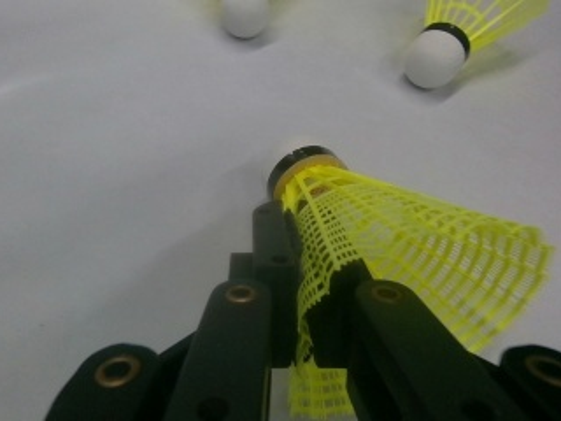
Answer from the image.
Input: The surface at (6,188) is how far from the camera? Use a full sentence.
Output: The distance between the lens and the surface at (6,188) is 13.4 cm.
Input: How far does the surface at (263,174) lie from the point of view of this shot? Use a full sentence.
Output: The distance from the camera to the surface at (263,174) is 15.4 cm.
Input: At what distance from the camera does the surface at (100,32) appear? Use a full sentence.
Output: The camera depth at the surface at (100,32) is 19.7 cm.
